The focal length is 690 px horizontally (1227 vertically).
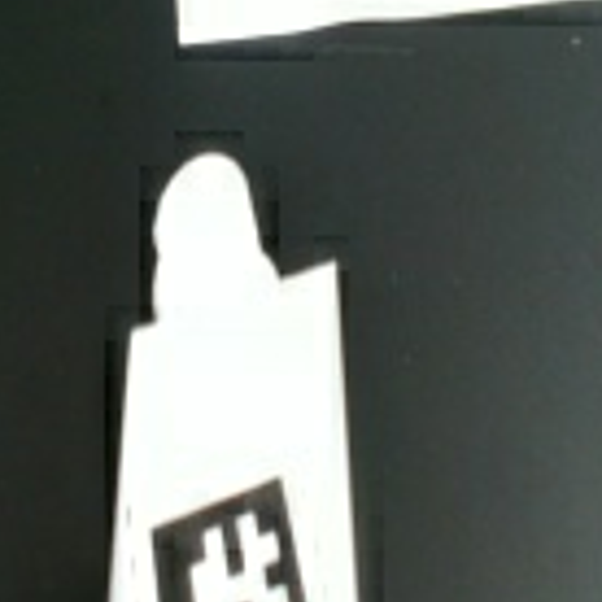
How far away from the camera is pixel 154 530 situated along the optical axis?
0.09 metres

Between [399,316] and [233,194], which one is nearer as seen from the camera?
[233,194]

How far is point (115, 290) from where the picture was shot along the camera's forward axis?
0.15m

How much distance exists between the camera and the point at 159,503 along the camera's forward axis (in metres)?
0.10

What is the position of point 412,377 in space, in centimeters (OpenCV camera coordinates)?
(2.4, 0.9, 15.2)

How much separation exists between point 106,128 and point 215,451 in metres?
0.09

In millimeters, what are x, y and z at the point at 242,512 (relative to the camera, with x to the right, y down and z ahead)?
(-8, 17, 95)

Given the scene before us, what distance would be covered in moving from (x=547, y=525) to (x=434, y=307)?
0.04 metres

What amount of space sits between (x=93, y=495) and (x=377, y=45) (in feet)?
0.34

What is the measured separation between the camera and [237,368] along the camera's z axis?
104 mm

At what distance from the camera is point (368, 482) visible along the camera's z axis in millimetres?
141

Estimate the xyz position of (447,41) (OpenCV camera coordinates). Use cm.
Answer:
(4.0, -4.0, 19.6)

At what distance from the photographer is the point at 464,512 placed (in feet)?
0.46

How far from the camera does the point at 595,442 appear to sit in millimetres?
149

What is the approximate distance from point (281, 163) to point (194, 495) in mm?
86

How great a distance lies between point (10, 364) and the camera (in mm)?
145

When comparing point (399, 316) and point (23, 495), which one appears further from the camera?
point (399, 316)

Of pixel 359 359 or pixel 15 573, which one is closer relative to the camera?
pixel 15 573

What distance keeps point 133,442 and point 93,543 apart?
0.04 meters

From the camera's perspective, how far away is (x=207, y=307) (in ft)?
0.36

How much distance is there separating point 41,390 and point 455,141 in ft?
0.35
